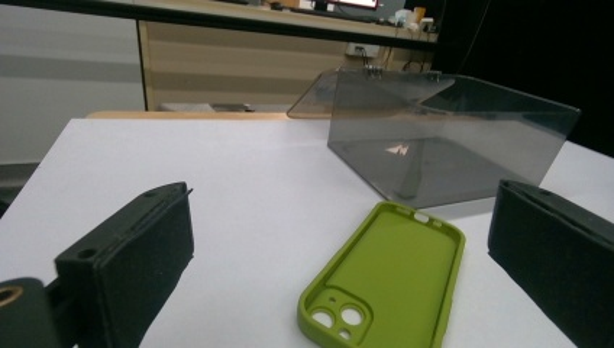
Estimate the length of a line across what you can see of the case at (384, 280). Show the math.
Physical size: about 8.4 cm
Edges: (324, 267), (453, 296)
Size in the image = sqrt((453 - 324)^2 + (296 - 267)^2) = 132 px
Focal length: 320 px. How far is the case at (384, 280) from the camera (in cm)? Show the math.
Depth = focal length * physical size / size in the image = 320 * 8.4 / 132 = 20.4 cm
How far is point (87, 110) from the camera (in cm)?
126.6
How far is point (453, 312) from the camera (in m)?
0.200
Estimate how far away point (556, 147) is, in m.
0.349
